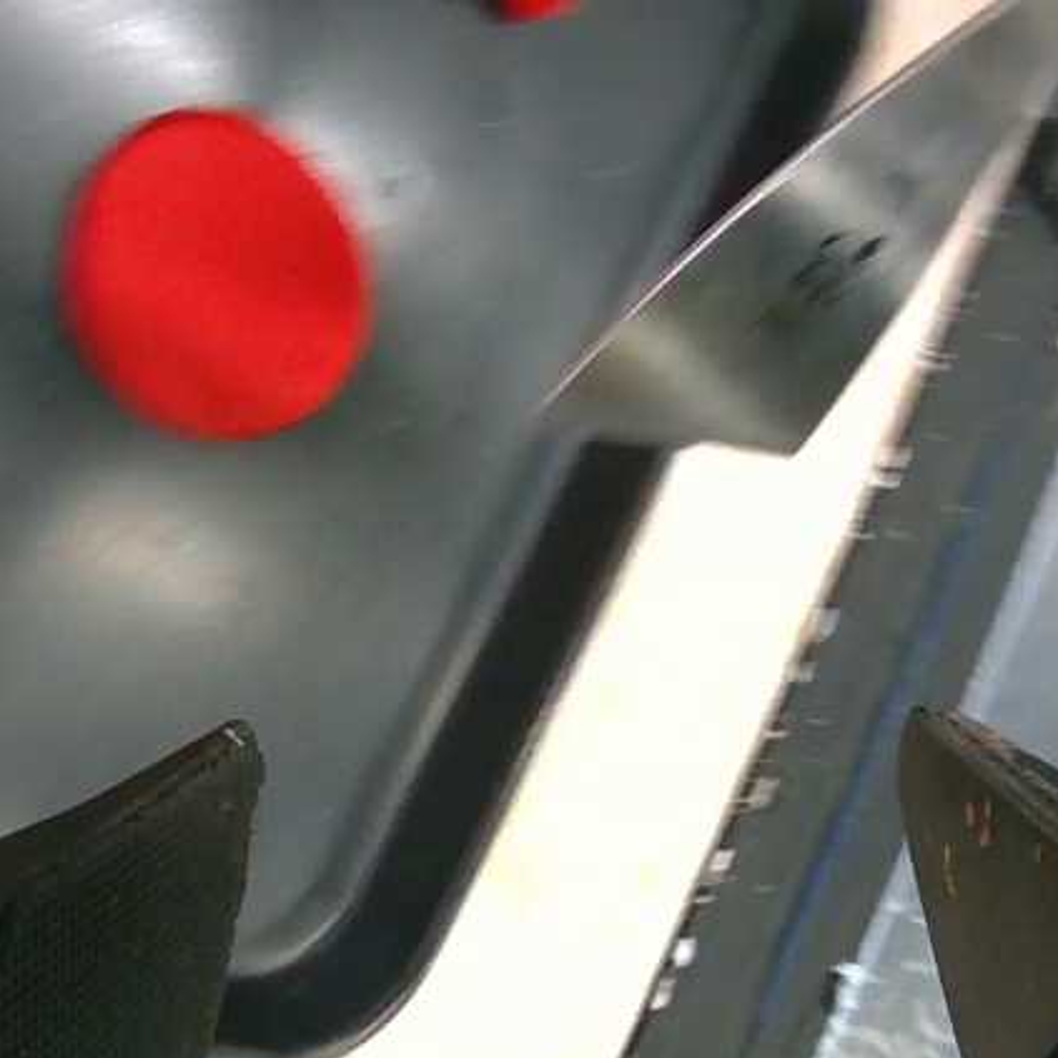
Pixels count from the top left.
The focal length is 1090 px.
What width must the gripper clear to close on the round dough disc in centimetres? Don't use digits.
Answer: Six centimetres.
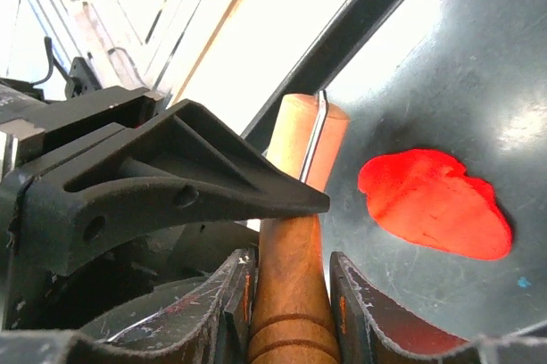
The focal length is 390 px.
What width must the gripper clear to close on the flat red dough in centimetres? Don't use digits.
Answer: Six centimetres.
